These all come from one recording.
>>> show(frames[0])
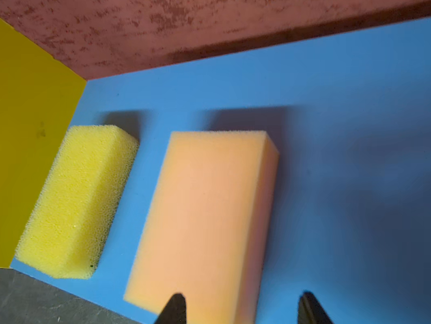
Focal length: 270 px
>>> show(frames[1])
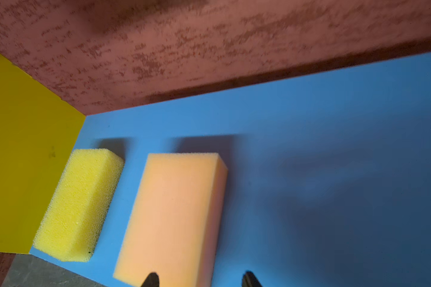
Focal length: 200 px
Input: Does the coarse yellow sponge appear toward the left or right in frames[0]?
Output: left
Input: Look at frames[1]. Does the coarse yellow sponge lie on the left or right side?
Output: left
